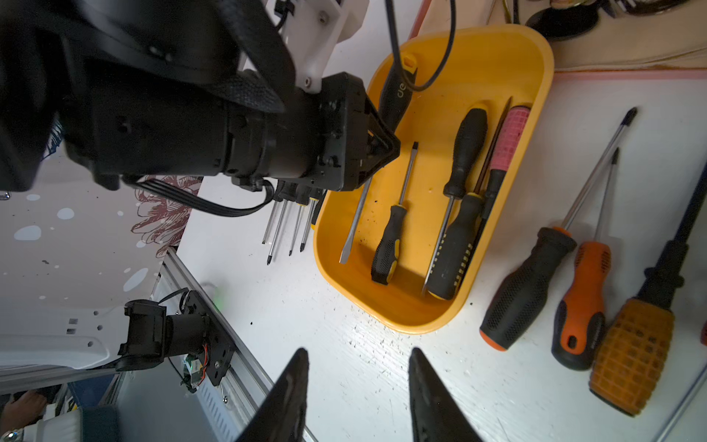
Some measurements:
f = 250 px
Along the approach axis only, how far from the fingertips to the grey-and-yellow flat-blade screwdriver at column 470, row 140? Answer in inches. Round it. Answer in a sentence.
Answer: The gripper's remaining advance to be level with the grey-and-yellow flat-blade screwdriver at column 470, row 140 is 7 inches.
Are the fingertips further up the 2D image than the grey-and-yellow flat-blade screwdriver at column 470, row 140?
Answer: No.
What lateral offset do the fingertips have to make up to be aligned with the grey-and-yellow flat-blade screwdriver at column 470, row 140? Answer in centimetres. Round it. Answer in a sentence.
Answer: To be in line with the grey-and-yellow flat-blade screwdriver at column 470, row 140, the fingertips should slide 11 centimetres to the right.
